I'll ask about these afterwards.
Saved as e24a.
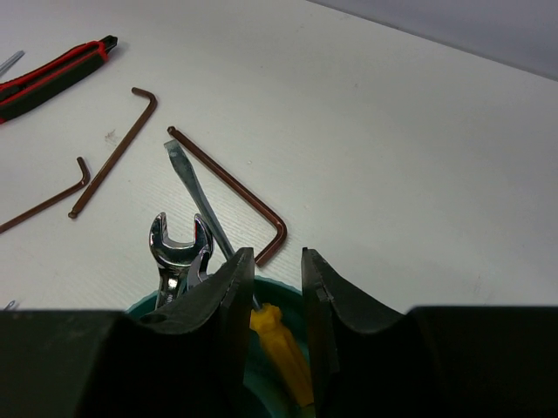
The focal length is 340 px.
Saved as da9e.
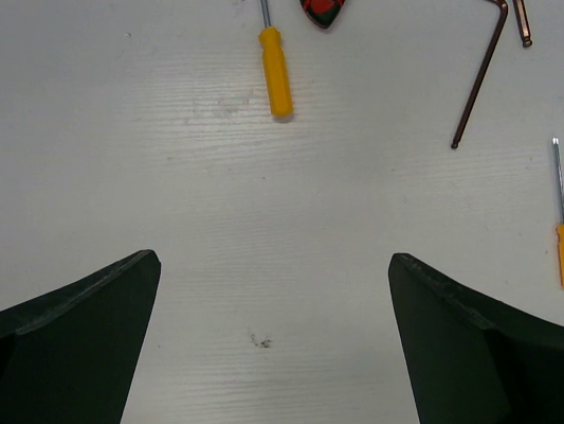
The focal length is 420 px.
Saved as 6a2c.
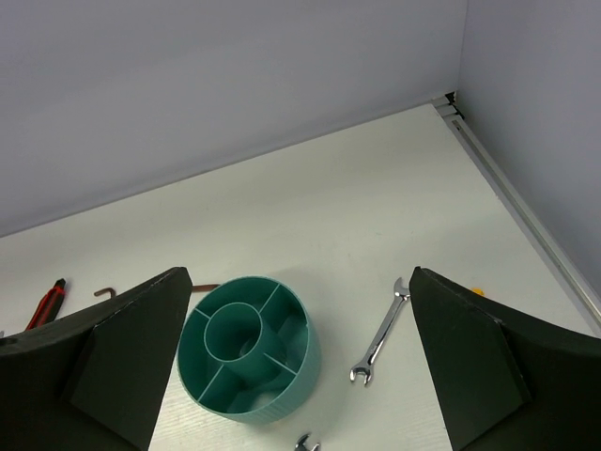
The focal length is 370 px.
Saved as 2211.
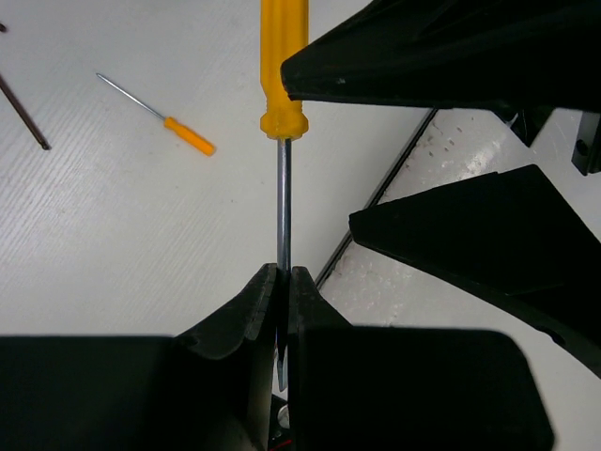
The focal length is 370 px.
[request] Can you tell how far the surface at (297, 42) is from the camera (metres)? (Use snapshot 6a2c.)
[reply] It's about 0.563 meters away.
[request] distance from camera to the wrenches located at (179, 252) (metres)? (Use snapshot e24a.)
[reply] I'd say 0.150 meters.
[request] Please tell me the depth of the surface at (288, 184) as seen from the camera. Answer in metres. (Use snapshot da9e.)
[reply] Looks like 0.326 meters.
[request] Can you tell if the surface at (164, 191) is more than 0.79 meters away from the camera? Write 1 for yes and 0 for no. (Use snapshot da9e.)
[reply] 0
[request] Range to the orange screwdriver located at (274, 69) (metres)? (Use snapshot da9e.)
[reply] About 0.313 meters.
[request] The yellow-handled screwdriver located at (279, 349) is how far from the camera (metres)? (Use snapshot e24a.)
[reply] Maybe 0.150 meters.
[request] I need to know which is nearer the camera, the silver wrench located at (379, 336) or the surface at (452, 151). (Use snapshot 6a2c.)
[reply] Going with the silver wrench located at (379, 336).
